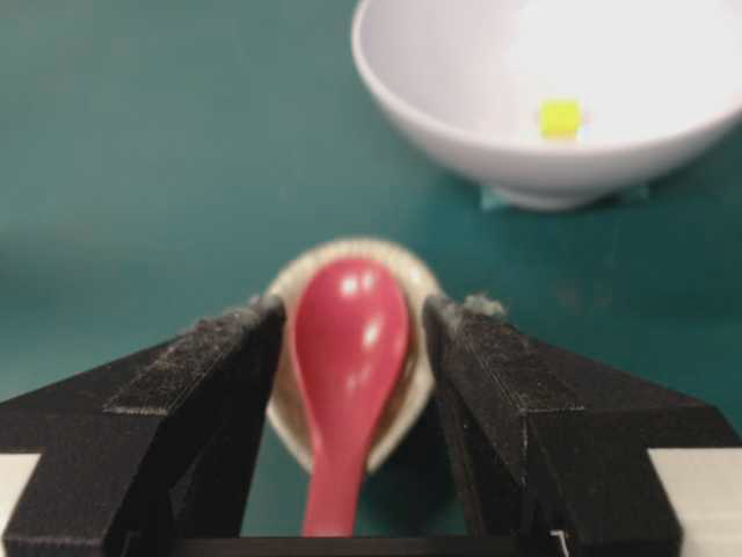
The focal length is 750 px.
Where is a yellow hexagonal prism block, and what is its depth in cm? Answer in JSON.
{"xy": [559, 116], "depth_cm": 31.0}
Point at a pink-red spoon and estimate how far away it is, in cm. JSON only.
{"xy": [349, 337], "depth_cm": 25.2}
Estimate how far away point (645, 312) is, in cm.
27.0
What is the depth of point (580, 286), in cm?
28.2
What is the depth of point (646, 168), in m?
0.242
